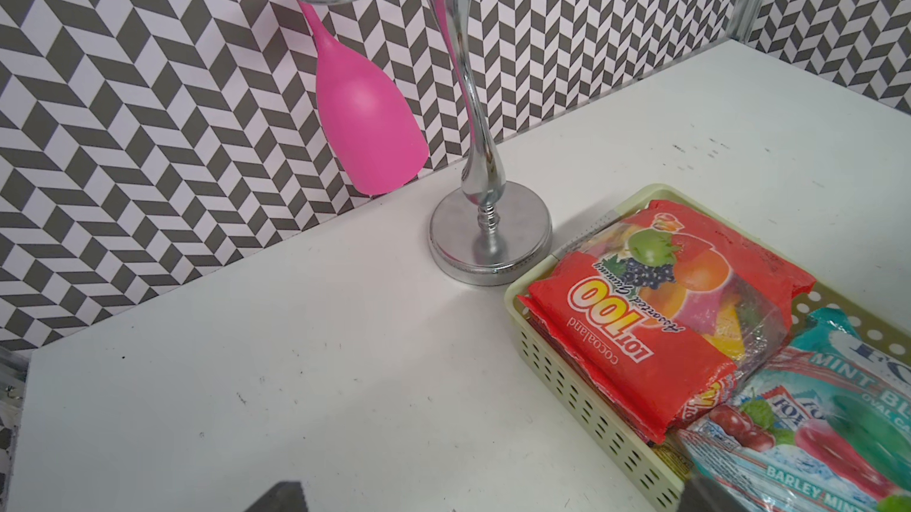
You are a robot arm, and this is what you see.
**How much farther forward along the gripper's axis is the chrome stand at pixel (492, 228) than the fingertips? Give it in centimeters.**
36.3 cm

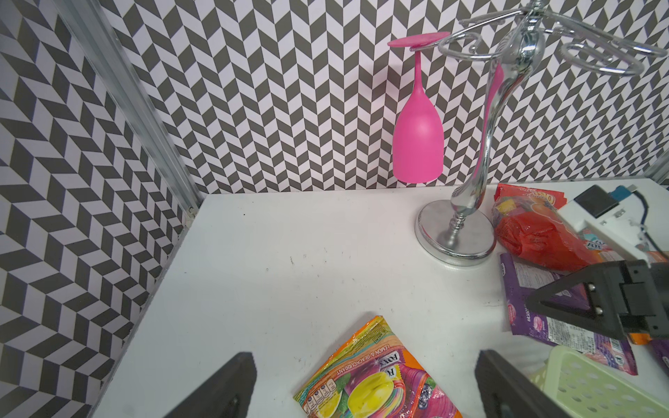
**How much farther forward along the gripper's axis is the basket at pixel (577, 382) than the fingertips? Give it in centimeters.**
9.0 cm

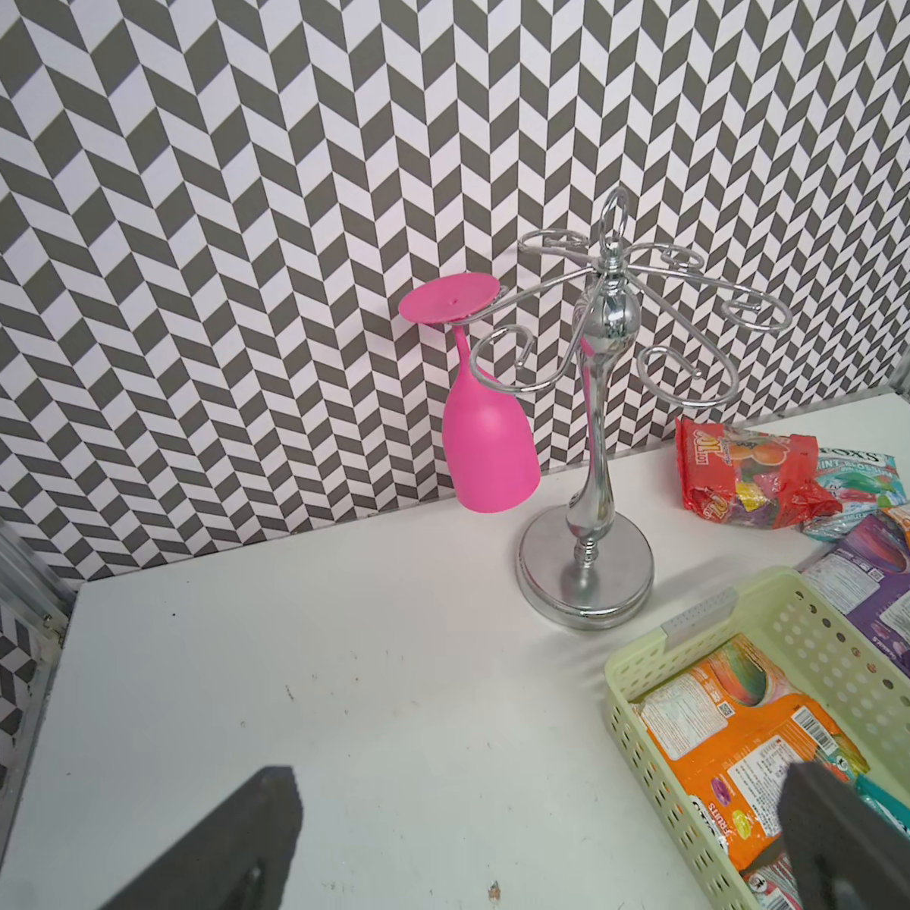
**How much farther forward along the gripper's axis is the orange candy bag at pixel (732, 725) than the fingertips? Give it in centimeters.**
24.2 cm

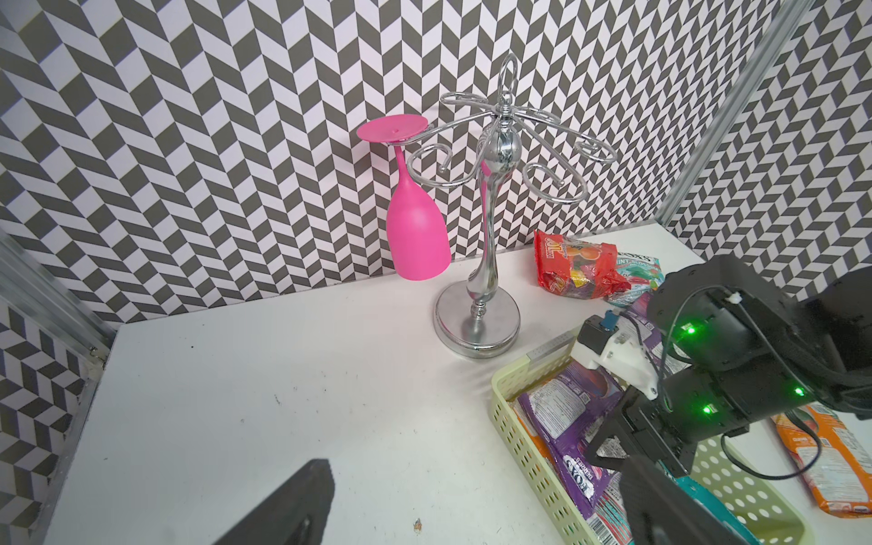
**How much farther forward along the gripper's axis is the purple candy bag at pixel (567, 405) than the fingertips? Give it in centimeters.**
22.4 cm

